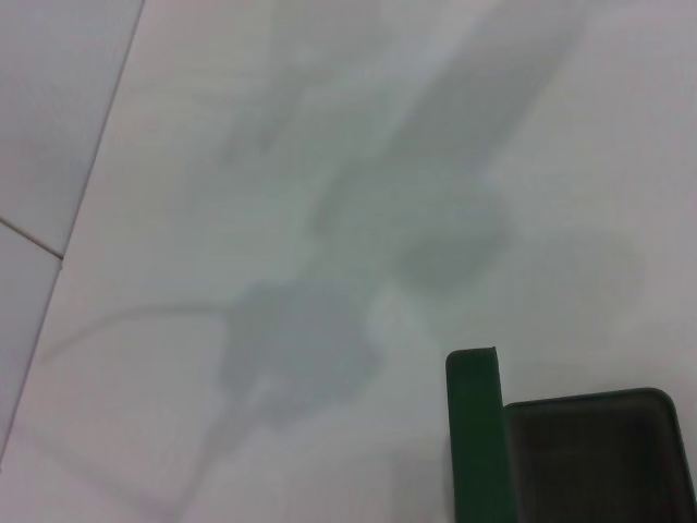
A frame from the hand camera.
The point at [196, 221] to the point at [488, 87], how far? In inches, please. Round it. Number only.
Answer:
7
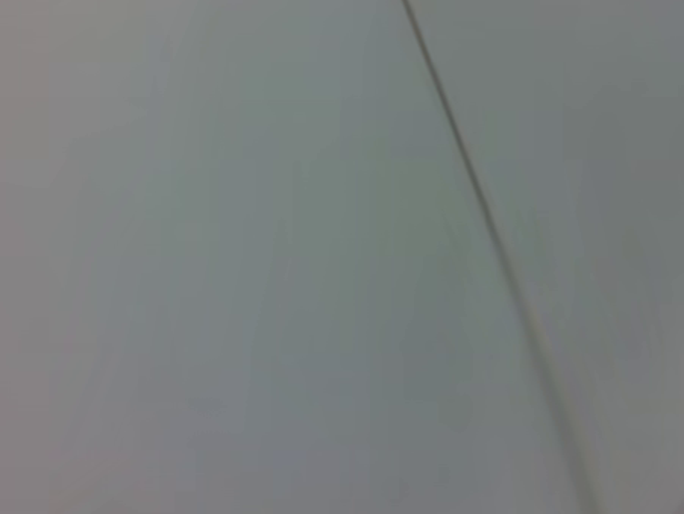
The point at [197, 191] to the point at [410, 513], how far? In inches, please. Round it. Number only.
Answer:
8
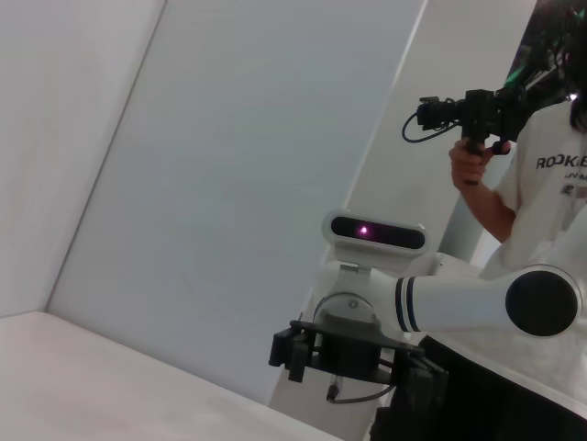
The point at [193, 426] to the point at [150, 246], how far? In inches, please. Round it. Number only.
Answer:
12
